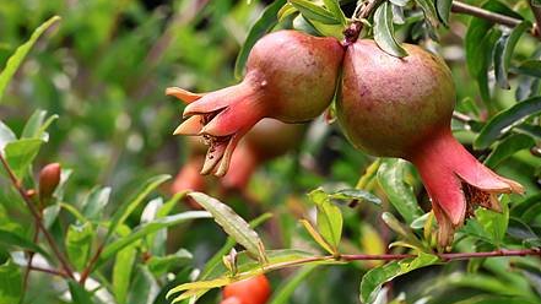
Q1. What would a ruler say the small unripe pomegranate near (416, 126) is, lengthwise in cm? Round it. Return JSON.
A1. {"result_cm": 7}

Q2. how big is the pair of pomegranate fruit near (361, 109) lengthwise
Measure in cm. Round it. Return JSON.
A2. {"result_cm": 12}

